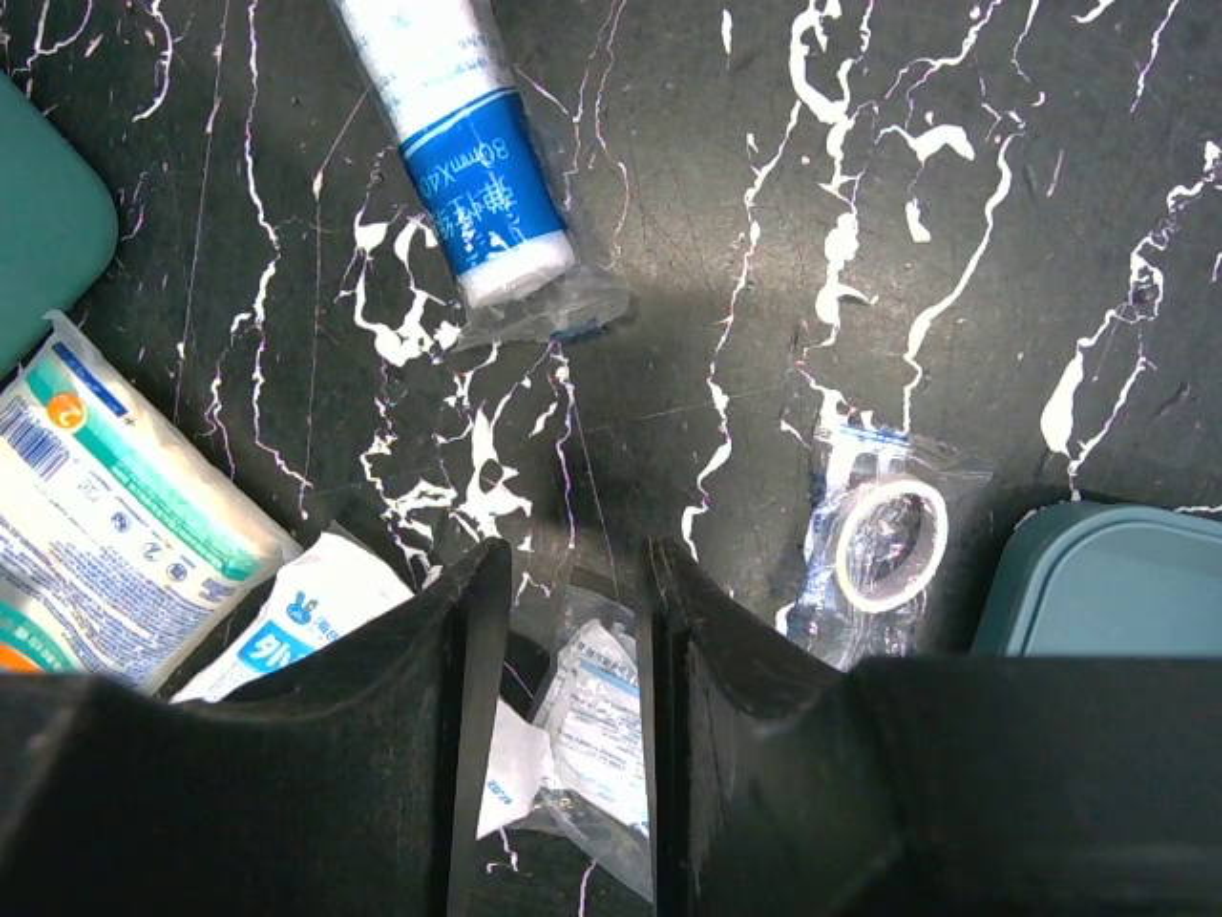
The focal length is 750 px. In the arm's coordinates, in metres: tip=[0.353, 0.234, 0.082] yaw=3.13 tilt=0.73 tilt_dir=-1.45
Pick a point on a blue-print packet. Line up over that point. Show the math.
Blue-print packet: pixel (296, 631)
Spot straight below the gripper: (606, 487)
Gap right in the picture ≈ -0.085 m
Gap up in the picture ≈ -0.039 m
Picture right, in the arm's axes = (cos(yaw), sin(yaw)) = (cos(3.13), sin(3.13)) = (-1.000, 0.012)
Picture up, in the arm's axes = (-sin(yaw), cos(yaw)) = (-0.012, -1.000)
Move = gap right × picture right + gap up × picture up = -0.085 × (-1.000, 0.012) + (-0.039) × (-0.012, -1.000) = (0.085, 0.038) m
New position = tip + move = (0.353, 0.234) + (0.085, 0.038) = (0.438, 0.272) m
Length of the move = √(0.085² + 0.038²) = 0.093 m
Lined up before the move (within 0.02 m)? 0.093 ≥ 0.02, so no
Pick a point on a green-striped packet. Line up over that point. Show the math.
Green-striped packet: pixel (115, 507)
Spot straight below the gripper: (606, 487)
Gap right in the picture ≈ -0.130 m
Gap up in the picture ≈ -0.004 m
Picture right, in the arm's axes = (cos(yaw), sin(yaw)) = (cos(3.13), sin(3.13)) = (-1.000, 0.012)
Picture up, in the arm's axes = (-sin(yaw), cos(yaw)) = (-0.012, -1.000)
Move = gap right × picture right + gap up × picture up = -0.130 × (-1.000, 0.012) + (-0.004) × (-0.012, -1.000) = (0.130, 0.002) m
New position = tip + move = (0.353, 0.234) + (0.130, 0.002) = (0.483, 0.236) m
Length of the move = √(0.130² + 0.002²) = 0.130 m
Lined up before the move (within 0.02 m)? 0.130 ≥ 0.02, so no
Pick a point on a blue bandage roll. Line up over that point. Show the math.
Blue bandage roll: pixel (459, 163)
Spot straight below the gripper: (606, 487)
Gap right in the picture ≈ -0.031 m
Gap up in the picture ≈ 0.081 m
Picture right, in the arm's axes = (cos(yaw), sin(yaw)) = (cos(3.13), sin(3.13)) = (-1.000, 0.012)
Picture up, in the arm's axes = (-sin(yaw), cos(yaw)) = (-0.012, -1.000)
Move = gap right × picture right + gap up × picture up = -0.031 × (-1.000, 0.012) + 0.081 × (-0.012, -1.000) = (0.030, -0.081) m
New position = tip + move = (0.353, 0.234) + (0.030, -0.081) = (0.383, 0.153) m
Length of the move = √(0.030² + (-0.081)²) = 0.086 m
Lined up before the move (within 0.02 m)? 0.086 ≥ 0.02, so no
